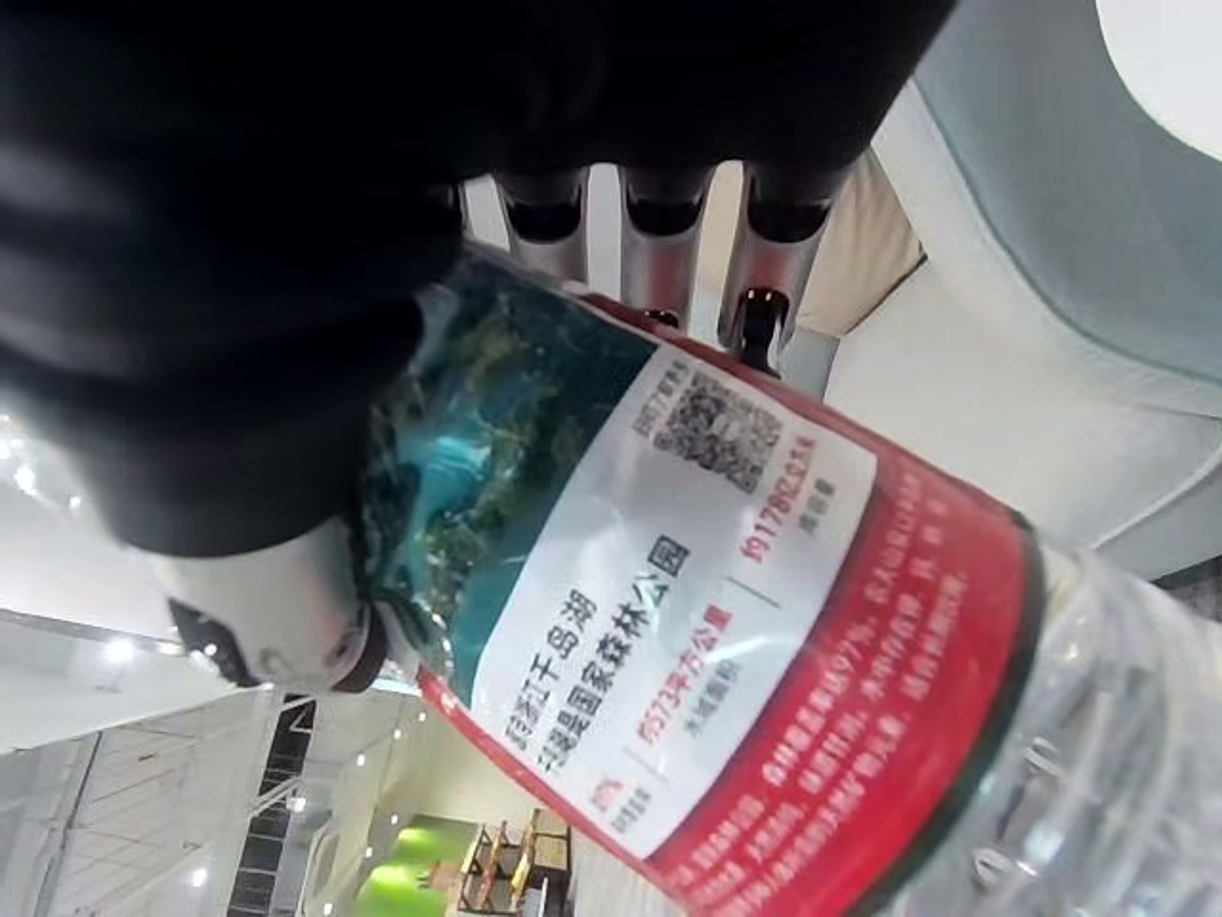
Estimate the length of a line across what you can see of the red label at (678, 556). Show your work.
Physical size ~ 6.2 cm
Edge pixels: (544, 800), (773, 384)
Apparent size = sqrt((773 - 544)**2 + (800 - 384)**2) = 475 px
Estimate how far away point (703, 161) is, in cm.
7.5
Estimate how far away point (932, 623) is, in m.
0.065
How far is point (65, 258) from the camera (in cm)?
4.1
